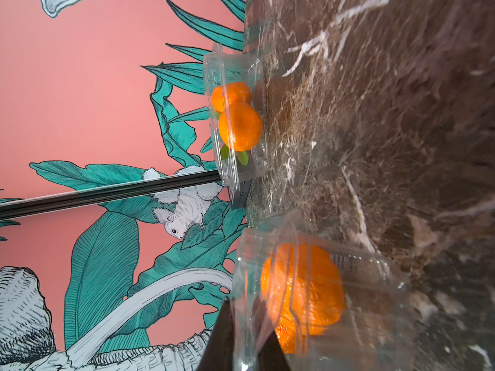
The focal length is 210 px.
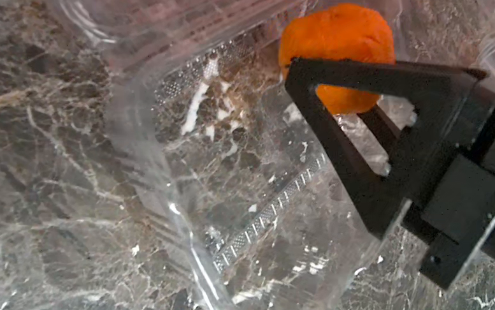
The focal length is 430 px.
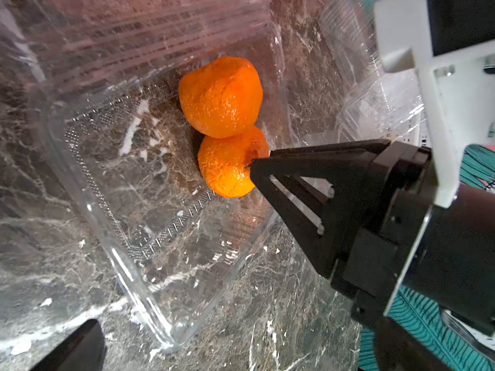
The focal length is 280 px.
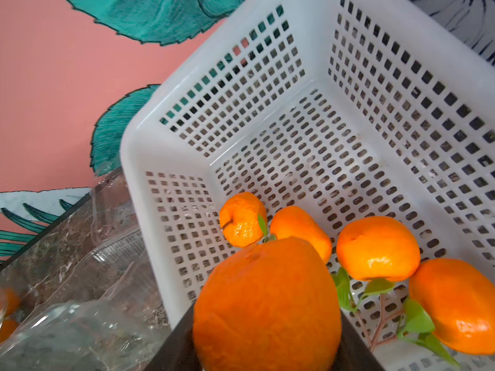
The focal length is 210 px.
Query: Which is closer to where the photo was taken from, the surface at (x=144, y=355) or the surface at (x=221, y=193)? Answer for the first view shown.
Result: the surface at (x=144, y=355)
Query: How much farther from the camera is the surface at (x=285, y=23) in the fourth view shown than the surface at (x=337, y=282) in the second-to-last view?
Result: 6.5 cm
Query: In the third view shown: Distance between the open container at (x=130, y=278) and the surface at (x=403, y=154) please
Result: approximately 17.6 cm
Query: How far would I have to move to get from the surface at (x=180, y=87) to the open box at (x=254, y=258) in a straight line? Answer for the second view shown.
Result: approximately 10.2 cm
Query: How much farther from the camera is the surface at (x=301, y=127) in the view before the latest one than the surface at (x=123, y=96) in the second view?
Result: 17.8 cm
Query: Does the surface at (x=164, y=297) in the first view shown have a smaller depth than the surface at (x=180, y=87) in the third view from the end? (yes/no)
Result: no
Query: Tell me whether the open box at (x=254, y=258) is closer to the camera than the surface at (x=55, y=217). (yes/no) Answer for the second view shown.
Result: no
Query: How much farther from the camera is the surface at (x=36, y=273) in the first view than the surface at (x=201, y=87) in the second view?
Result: 35.4 cm
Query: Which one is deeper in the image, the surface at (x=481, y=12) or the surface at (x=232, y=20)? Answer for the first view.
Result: the surface at (x=232, y=20)
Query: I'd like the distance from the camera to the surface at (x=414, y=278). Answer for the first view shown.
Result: approximately 10.7 cm
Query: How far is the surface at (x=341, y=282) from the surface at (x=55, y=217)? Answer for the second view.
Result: approximately 21.0 cm
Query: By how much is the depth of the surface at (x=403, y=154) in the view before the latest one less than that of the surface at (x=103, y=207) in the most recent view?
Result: 25.2 cm
